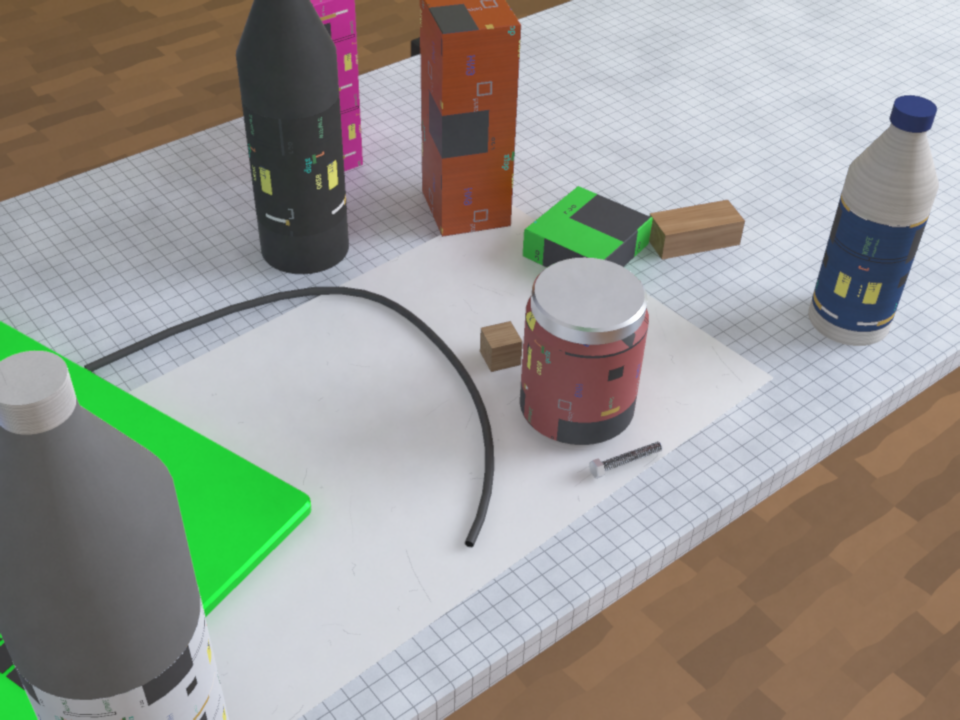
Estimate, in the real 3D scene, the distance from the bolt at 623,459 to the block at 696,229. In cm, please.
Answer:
26.6 centimetres.
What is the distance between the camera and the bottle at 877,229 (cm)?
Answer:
86.6 centimetres.
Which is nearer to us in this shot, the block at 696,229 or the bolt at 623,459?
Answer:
The bolt.
